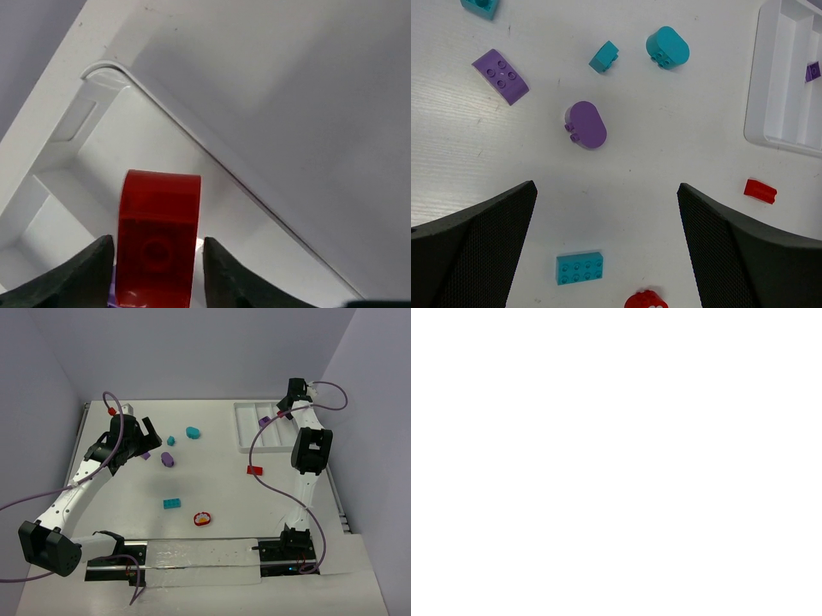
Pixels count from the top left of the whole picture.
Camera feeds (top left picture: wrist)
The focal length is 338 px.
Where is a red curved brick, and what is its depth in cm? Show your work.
Location: (159, 231)
Endpoints: (117, 238), (195, 244)
Span in the image = sqrt((195 - 117)**2 + (244 - 238)**2) = 78 px
True span ~ 3.1 cm
Distance = focal length * true span / span in the image = 338 * 3.1 / 78 = 13.4 cm
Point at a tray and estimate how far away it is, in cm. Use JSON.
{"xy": [60, 137], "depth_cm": 19.4}
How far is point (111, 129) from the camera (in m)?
0.21
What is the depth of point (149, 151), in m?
0.20
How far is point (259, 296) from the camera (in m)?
0.08
